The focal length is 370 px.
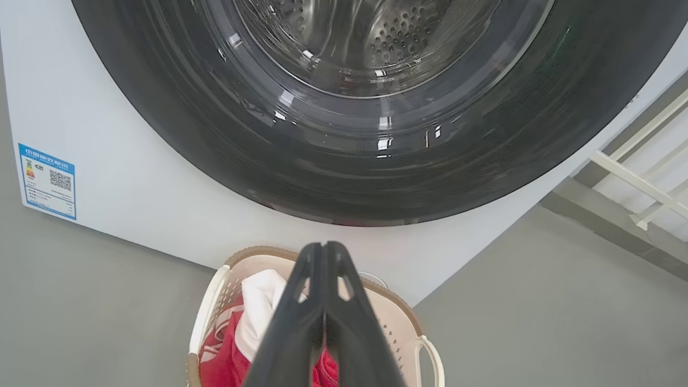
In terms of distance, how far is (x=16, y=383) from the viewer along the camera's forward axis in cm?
37.0

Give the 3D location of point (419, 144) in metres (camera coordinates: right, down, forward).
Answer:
(0.079, -0.051, 0.393)

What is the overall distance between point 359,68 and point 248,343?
1.074 feet

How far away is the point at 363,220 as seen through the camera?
443 mm

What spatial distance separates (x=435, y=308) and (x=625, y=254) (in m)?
1.10

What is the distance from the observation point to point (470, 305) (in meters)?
0.84

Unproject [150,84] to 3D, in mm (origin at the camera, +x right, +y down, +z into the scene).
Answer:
(-185, -104, 339)

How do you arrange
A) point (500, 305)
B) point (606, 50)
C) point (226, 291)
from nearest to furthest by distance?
point (606, 50), point (226, 291), point (500, 305)

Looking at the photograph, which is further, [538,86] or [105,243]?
[105,243]

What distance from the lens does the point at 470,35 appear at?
0.36m

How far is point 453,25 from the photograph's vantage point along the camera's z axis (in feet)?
1.18

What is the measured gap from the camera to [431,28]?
368 millimetres

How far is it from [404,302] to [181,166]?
361mm

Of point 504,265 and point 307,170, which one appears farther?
point 504,265

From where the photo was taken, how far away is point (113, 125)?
1.336ft

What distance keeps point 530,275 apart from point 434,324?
445 mm

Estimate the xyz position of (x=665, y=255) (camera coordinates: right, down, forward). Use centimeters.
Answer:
(122.0, 23.6, 142.9)

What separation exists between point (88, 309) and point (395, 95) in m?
0.47

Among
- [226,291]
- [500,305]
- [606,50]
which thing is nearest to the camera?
[606,50]

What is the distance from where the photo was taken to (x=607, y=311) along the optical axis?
1.10 metres

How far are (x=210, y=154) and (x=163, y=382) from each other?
0.29 m

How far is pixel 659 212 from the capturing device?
145.5cm

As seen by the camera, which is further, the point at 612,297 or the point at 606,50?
the point at 612,297
